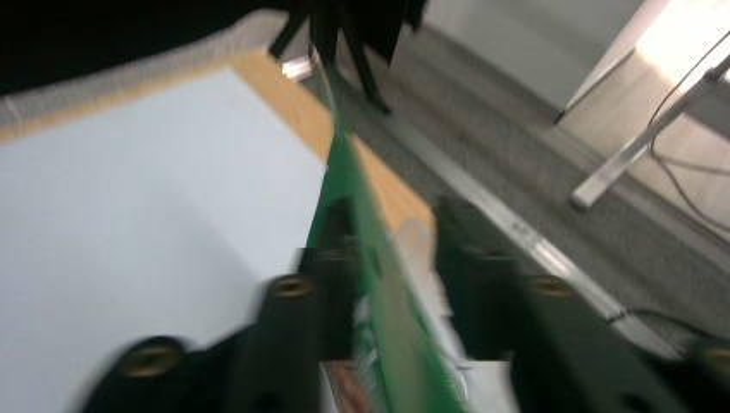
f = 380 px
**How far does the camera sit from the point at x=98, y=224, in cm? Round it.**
31 cm

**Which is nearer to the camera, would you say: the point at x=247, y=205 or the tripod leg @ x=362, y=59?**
the point at x=247, y=205

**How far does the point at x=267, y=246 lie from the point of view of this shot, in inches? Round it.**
13 in

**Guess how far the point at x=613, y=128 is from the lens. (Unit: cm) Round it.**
155 cm

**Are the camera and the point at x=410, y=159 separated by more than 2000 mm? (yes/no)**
no

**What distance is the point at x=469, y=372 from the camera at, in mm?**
267 mm

